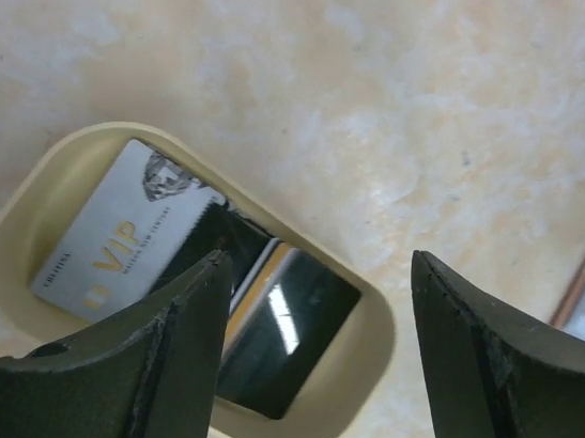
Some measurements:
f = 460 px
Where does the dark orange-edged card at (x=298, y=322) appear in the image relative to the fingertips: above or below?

Below.

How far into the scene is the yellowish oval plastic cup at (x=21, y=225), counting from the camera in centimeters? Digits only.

21.3

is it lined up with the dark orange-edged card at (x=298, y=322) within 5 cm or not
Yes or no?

No.

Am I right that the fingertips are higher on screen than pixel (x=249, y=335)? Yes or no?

Yes.

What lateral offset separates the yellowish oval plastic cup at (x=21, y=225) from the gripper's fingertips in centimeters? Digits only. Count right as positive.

-13.9

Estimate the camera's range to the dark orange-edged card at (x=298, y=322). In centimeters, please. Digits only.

25.2

